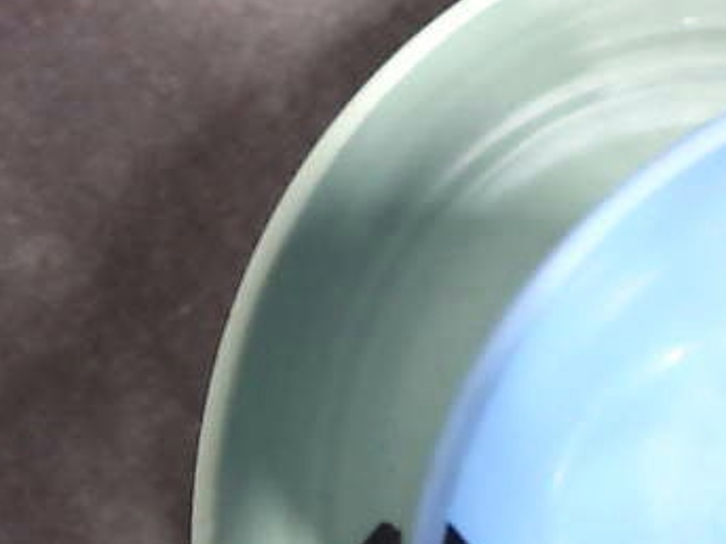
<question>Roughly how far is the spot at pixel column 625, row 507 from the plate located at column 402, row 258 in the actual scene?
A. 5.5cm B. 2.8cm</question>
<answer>A. 5.5cm</answer>
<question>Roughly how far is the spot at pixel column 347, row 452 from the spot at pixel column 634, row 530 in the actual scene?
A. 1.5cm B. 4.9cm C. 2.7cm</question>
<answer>B. 4.9cm</answer>
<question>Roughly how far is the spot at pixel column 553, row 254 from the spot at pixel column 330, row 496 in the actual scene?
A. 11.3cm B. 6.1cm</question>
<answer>B. 6.1cm</answer>
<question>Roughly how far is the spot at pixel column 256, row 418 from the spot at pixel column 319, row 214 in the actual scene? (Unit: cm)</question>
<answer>3.2cm</answer>
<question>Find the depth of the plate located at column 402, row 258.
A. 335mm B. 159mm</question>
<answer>B. 159mm</answer>
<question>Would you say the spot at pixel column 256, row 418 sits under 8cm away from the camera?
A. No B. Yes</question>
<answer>A. No</answer>
